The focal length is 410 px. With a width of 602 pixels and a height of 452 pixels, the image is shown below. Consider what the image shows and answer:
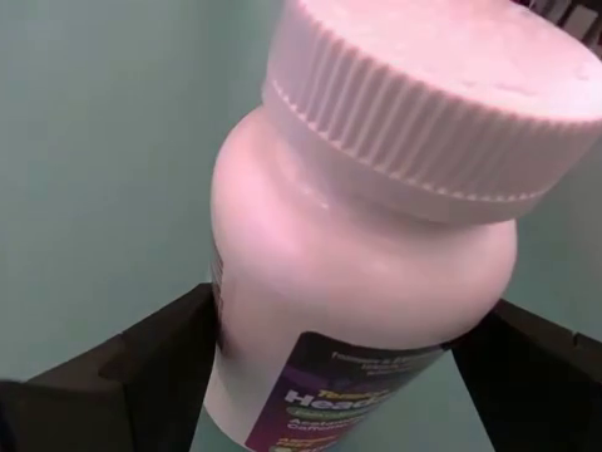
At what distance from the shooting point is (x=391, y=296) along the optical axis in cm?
6.3

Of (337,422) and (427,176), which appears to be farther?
(337,422)

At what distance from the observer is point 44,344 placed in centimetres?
14.9

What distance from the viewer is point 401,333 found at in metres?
0.065

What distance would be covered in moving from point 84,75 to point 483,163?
11.77 inches

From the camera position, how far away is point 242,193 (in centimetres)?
6.9

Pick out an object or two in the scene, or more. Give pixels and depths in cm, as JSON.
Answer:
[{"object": "white bottle", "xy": [364, 251], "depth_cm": 6.2}]

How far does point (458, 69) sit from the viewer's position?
49mm

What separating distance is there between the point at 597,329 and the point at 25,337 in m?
0.268

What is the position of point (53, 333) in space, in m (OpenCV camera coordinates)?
(-0.096, 0.041, 0.152)

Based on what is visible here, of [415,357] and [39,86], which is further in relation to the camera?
[39,86]

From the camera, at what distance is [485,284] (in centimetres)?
7.0

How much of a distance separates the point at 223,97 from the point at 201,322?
23.7 centimetres

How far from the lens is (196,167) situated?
0.235 meters

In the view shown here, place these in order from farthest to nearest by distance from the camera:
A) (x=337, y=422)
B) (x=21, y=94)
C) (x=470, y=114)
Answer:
(x=21, y=94) > (x=337, y=422) > (x=470, y=114)

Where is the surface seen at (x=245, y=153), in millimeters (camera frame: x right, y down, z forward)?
(-10, -13, 71)

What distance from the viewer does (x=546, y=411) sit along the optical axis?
0.225 feet
